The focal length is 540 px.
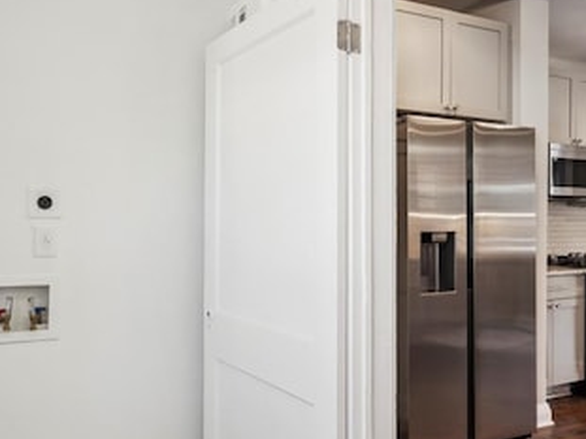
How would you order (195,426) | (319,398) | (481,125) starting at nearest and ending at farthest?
(319,398)
(195,426)
(481,125)

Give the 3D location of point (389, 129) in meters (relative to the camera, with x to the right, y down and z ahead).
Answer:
(0.28, -0.27, 1.69)

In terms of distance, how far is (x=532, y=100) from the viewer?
3512mm

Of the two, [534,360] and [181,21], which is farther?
[534,360]

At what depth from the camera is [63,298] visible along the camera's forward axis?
2.14 metres

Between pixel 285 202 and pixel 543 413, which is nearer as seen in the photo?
pixel 285 202

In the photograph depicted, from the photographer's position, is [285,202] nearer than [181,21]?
Yes

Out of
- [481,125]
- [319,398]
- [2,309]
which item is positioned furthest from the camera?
[481,125]

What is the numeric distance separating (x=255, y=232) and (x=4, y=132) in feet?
3.52

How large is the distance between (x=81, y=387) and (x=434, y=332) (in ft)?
5.78

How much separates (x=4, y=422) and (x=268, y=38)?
5.85 feet

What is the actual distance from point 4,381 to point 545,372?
3.32 meters

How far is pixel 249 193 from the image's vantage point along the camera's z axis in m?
2.00

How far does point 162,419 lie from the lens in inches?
92.9

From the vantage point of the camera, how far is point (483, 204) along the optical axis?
308cm

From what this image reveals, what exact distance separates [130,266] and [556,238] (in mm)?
3855

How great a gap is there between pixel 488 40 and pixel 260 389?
2547 mm

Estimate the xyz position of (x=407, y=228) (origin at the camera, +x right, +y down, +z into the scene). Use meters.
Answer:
(0.57, 0.05, 2.82)

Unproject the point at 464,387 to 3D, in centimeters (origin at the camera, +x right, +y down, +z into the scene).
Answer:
(91, 90, 301)

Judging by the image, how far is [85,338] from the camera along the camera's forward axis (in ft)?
7.17

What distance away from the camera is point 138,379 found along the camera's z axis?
7.55 ft

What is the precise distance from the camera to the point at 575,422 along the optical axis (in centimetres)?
362

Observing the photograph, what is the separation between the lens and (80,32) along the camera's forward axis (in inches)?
86.0
